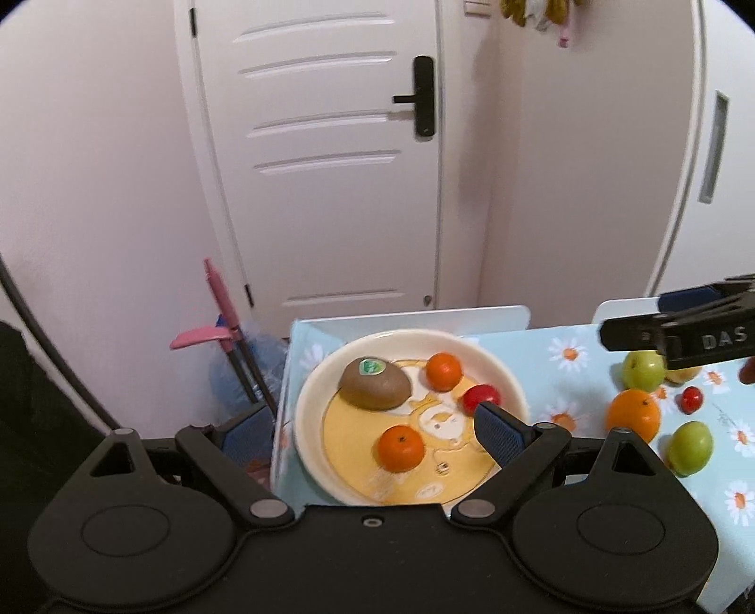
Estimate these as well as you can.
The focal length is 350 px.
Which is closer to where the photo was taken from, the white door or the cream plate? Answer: The cream plate
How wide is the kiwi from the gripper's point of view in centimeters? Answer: 6.7 centimeters
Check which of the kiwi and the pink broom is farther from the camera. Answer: The pink broom
